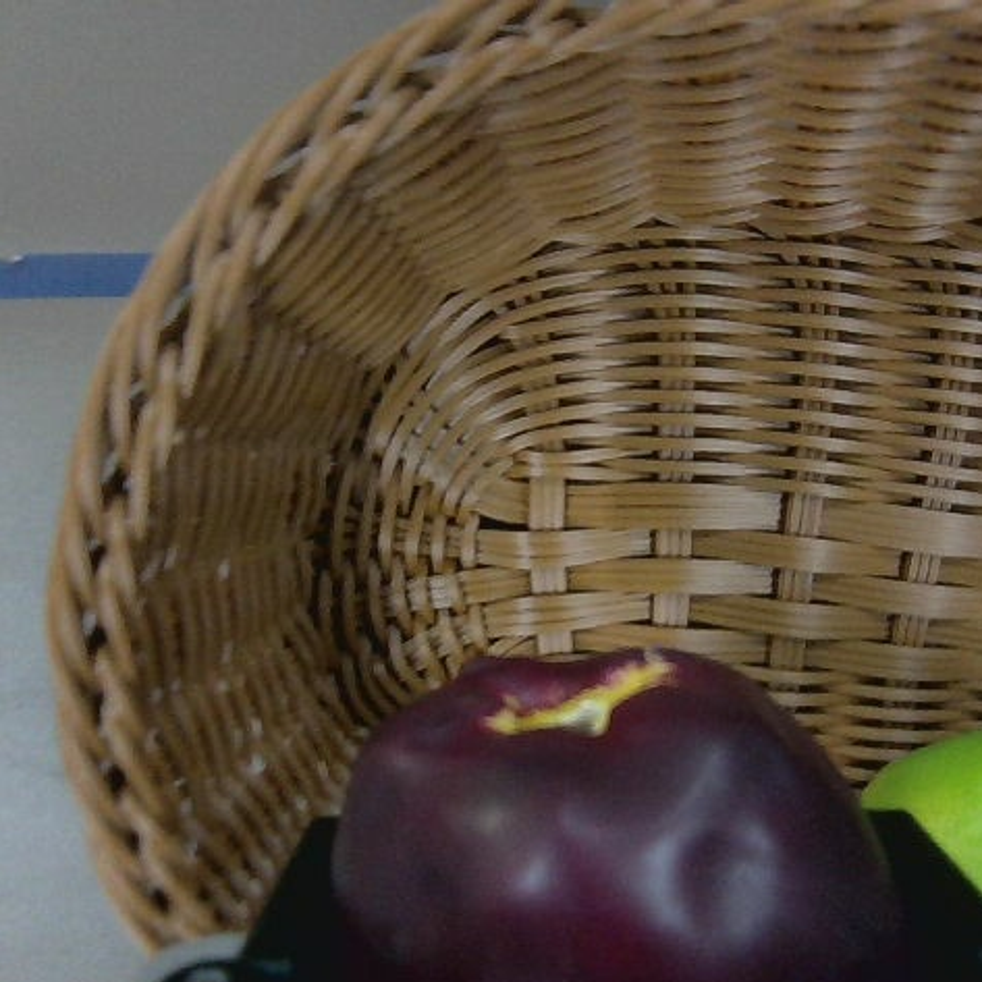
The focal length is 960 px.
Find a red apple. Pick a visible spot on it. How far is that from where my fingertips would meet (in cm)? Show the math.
Where the fingertips would meet: pixel (605, 848), depth ≈ 16.0 cm
Red apple: pixel (605, 825), depth ≈ 12.0 cm
Ahead = object depth − fingertip depth = 12.0 − 16.0 = -4.0 cm
Right of the fingertips ≈ -0.3 cm
Down from the fingertips ≈ -1.7 cm
Total distance = √(ahead² + right² + down²) = √((-4.0)² + (-0.3)² + (-1.7)²) = 4.4 cm
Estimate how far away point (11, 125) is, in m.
0.210
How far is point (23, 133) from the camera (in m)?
0.210
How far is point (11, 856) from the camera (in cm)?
24.2
